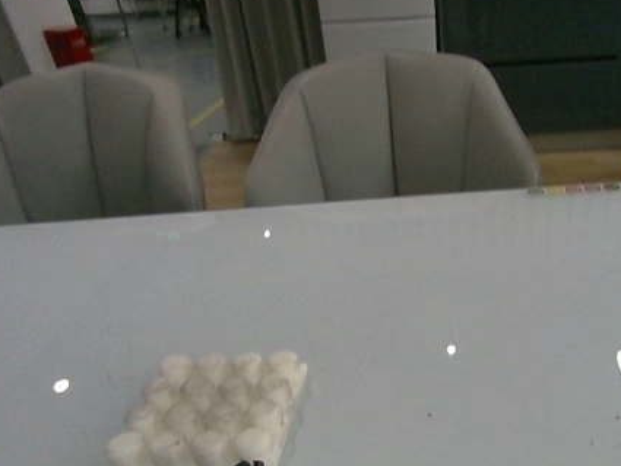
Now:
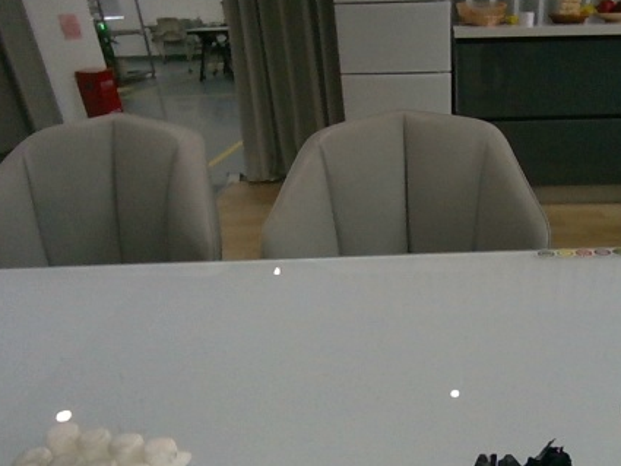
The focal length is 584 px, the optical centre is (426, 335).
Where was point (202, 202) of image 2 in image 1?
[182, 152]
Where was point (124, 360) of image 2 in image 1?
[110, 310]
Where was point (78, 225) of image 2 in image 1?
[56, 182]
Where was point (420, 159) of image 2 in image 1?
[404, 100]
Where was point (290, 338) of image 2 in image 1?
[277, 282]
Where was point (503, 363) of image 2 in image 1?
[494, 297]
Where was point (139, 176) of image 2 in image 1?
[115, 127]
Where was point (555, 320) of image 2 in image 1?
[547, 255]
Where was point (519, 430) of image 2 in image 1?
[512, 360]
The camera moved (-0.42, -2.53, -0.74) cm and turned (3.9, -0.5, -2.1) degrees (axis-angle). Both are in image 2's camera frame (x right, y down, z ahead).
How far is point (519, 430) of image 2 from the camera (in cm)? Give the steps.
Same point in image 1: (512, 360)
Lens distortion: small
Corrected for the turn = (512, 360) rotated by (-3.9, 0.5, 2.1) degrees = (516, 403)
Disparity in y = 403 - 430 = -27 px
Pixels from centre = 403 - 335 = 68 px
Depth = (focal length * move down - pixels from centre * move ahead) / disparity = (584 * (-2.53) - 68 * (-0.74)) / (-27) = (-1477.52 - (-50.32)) / (-27) = -1427.2 / (-27) = 52.9 cm
